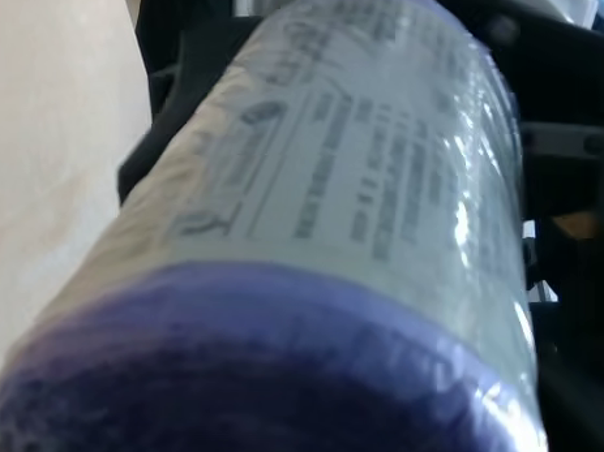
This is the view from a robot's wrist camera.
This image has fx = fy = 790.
[INFO] camera-to-surface at 107,138 distance: 62.5 cm
[INFO] depth reading for the surface at 55,257: 51.0 cm
[INFO] the surface at 0,77 depth value: 48.2 cm
[INFO] the surface at 158,367 depth value: 6.9 cm
